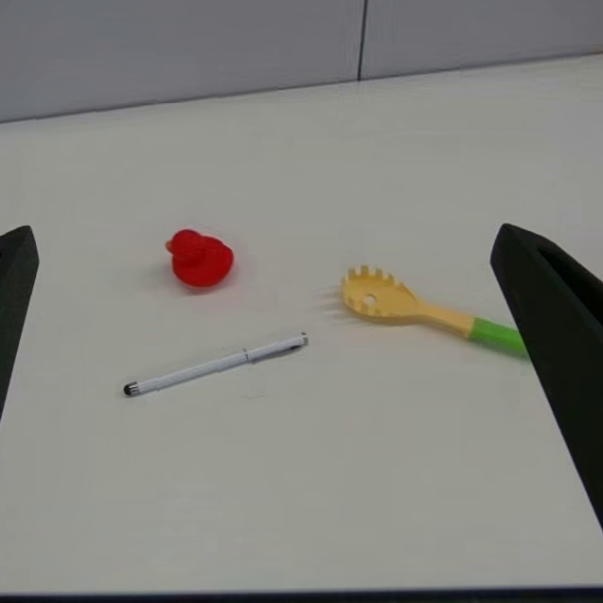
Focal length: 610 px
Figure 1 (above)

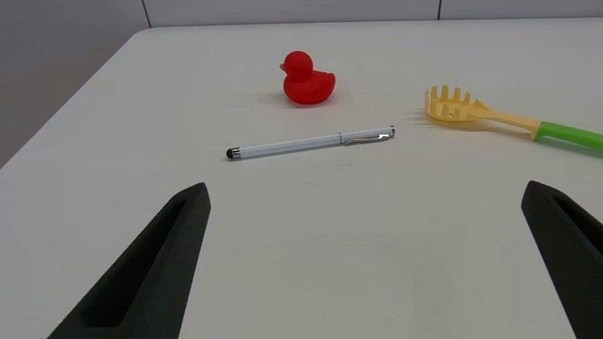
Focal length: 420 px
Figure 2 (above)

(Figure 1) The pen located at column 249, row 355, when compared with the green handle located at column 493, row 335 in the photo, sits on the left.
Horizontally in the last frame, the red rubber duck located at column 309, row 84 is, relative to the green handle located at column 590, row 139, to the left.
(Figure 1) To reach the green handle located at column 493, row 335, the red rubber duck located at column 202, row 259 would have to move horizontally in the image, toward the right.
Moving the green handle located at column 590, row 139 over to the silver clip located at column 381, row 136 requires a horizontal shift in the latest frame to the left.
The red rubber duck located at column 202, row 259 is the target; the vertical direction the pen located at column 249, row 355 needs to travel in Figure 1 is up.
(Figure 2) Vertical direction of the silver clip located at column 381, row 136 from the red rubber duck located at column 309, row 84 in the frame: down
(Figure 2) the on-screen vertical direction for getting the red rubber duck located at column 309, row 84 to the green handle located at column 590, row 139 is down
